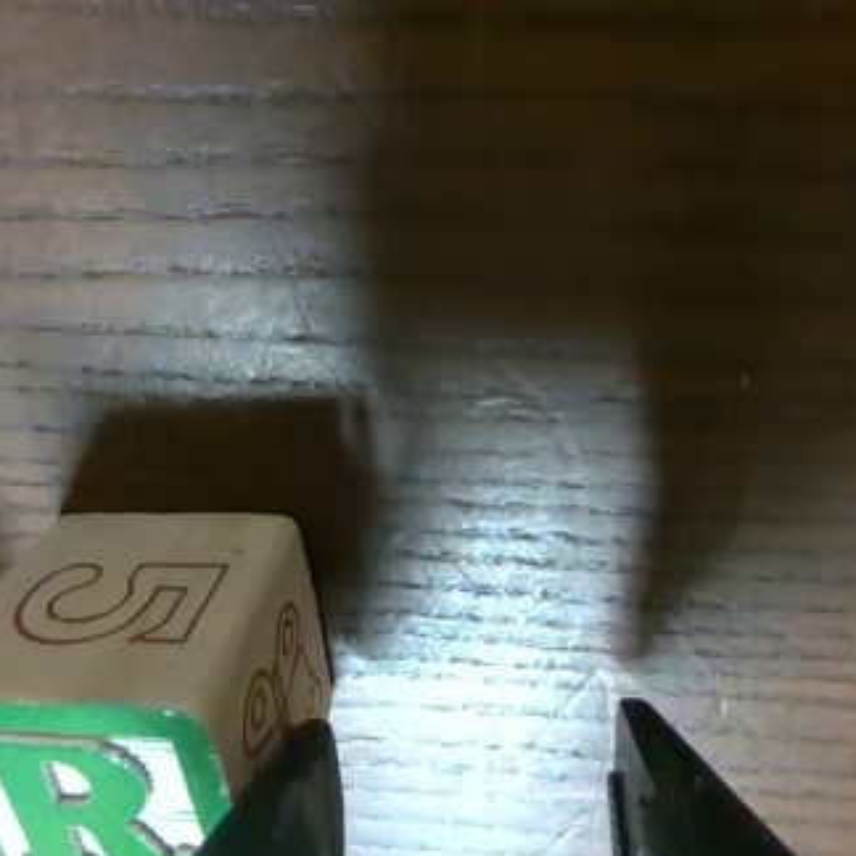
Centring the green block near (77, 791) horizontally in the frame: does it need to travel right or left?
right

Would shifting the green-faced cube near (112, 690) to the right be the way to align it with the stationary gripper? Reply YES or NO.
YES

